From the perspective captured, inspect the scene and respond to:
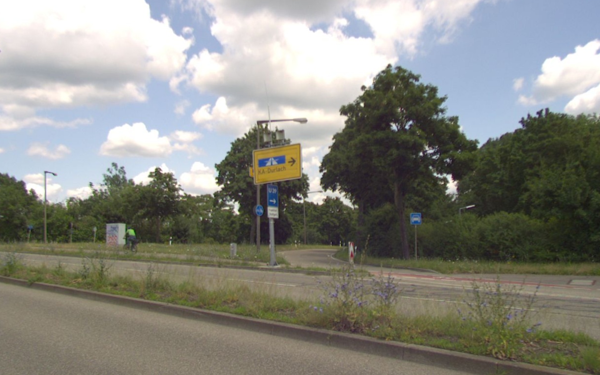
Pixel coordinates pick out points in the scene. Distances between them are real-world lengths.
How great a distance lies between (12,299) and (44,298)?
656 millimetres

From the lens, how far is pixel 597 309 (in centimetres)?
929

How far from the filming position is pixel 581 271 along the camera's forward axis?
21.5m

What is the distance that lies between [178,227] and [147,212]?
4.72 m

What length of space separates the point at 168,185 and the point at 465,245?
146 ft

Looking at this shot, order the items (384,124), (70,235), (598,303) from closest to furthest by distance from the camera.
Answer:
(598,303) < (384,124) < (70,235)

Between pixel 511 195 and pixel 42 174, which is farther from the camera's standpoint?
pixel 42 174

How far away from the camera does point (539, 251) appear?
25.3m

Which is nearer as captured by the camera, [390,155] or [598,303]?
[598,303]

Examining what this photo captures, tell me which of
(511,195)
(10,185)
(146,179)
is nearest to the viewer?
(511,195)

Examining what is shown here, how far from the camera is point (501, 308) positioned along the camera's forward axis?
921 cm

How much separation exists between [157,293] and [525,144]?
40822mm

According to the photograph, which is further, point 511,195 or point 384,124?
point 511,195

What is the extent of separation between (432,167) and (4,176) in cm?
6622

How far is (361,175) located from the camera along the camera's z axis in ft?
114

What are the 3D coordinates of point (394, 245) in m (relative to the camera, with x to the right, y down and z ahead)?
(6.50, 3.86, 33.79)

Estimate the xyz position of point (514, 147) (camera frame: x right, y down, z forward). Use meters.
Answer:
(18.24, -3.28, 42.38)

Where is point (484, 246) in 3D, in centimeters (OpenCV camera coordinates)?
(1047, 331, 2793)

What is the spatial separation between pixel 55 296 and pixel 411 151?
20.8 meters

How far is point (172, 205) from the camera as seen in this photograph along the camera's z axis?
63521 mm

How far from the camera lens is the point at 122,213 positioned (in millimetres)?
68732

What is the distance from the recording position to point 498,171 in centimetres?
4497

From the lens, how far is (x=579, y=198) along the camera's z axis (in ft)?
76.2
